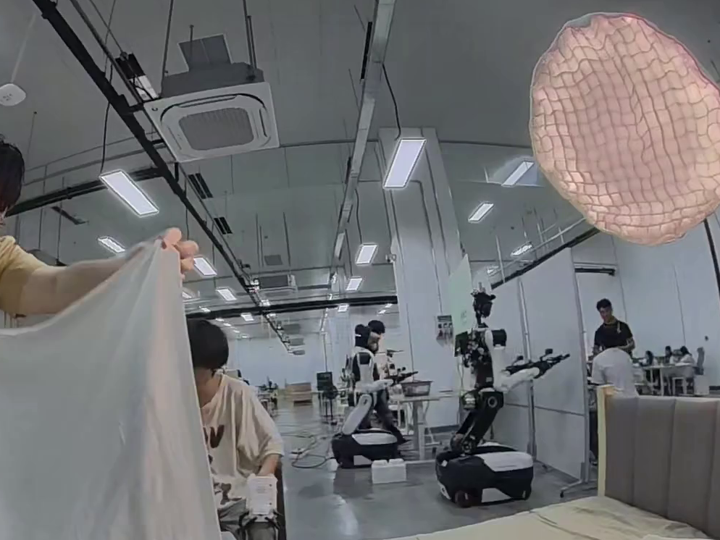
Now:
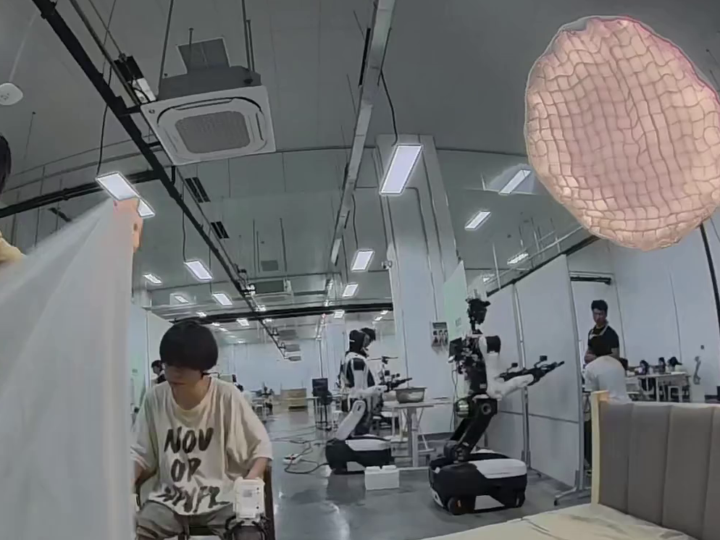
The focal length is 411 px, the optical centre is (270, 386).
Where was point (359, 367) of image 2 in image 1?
[365, 361]
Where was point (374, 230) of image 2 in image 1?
[378, 223]
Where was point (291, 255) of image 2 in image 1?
[294, 249]
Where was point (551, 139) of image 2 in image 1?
[556, 135]
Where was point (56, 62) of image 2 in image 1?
[57, 61]
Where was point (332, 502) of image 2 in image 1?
[339, 496]
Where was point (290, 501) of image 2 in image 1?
[297, 496]
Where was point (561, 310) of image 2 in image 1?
[566, 302]
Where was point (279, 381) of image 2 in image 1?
[284, 375]
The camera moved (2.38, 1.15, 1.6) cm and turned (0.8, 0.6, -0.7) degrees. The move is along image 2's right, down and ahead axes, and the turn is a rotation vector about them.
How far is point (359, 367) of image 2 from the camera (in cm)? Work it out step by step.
Same point in image 1: (365, 361)
Lens distortion: small
With the camera's turn undone = (365, 361) rotated by (-0.8, -0.6, 0.7) degrees = (361, 368)
Disparity in x = 361 - 359 = 2 px, too small to triangulate
Depth ~ 431.0 cm
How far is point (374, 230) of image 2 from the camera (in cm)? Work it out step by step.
Same point in image 1: (378, 223)
Lens distortion: too large to triangulate
Depth ~ 687.8 cm
